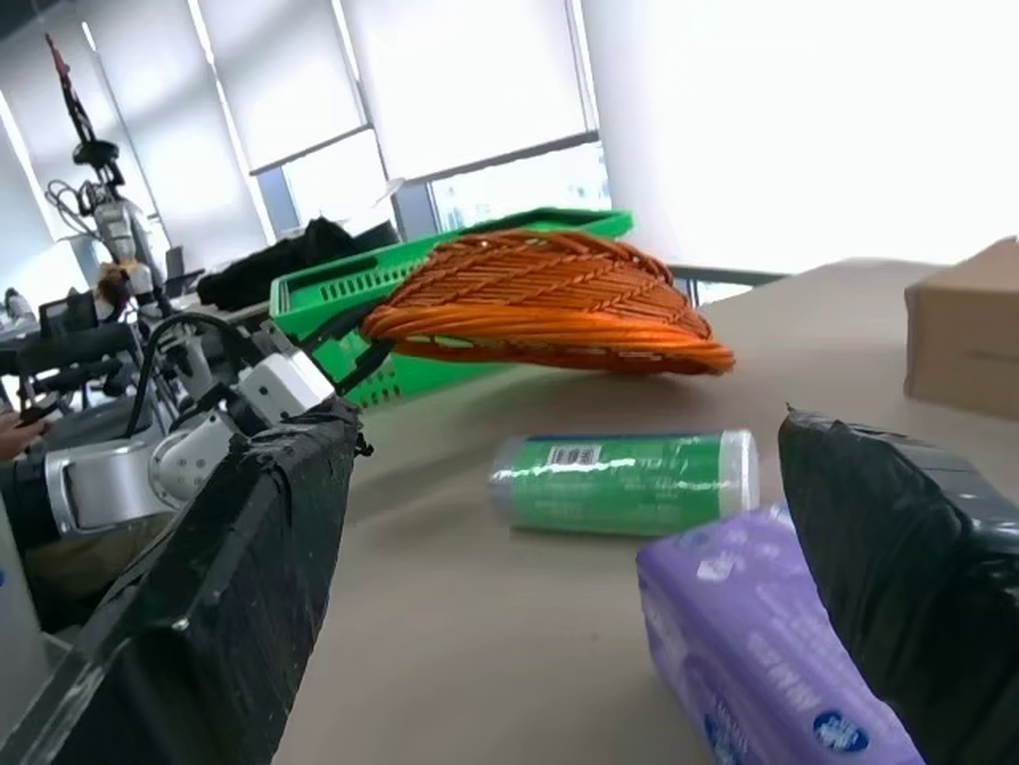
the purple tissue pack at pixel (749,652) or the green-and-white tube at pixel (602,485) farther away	The green-and-white tube
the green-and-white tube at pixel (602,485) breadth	0.050 m
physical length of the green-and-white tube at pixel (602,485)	0.139 m
